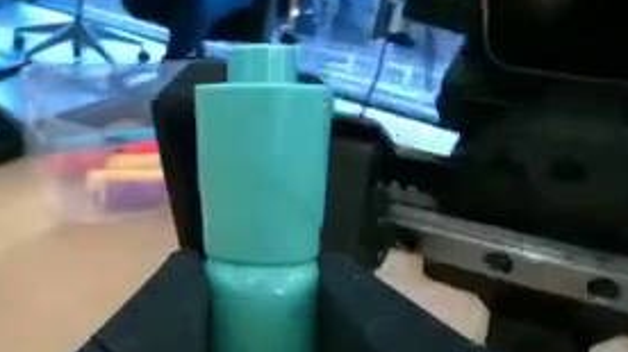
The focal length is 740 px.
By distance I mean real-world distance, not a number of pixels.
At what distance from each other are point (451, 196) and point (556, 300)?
0.032 metres

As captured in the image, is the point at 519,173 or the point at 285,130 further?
the point at 519,173

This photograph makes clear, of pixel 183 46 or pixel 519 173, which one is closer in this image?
pixel 519 173

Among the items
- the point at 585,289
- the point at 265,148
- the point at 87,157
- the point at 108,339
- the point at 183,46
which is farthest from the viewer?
the point at 183,46

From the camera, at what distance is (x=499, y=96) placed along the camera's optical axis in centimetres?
17.0

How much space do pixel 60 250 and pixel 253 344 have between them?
16.79 inches

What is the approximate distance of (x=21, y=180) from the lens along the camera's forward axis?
0.573 metres

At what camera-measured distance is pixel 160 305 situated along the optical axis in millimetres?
86

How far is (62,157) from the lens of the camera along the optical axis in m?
0.524

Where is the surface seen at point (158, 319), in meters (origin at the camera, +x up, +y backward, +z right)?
(-0.016, -0.081, -0.018)

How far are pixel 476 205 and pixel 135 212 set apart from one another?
0.422m

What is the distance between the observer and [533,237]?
16.8 centimetres

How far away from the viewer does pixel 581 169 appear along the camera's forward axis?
0.163m

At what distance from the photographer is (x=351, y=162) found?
0.169 metres

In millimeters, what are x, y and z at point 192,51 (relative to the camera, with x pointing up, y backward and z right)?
(483, -2809, -475)

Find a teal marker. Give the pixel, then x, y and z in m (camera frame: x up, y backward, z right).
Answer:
(262, 246), at (-0.010, -0.103, -0.007)

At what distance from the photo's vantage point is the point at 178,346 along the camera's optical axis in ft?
0.248
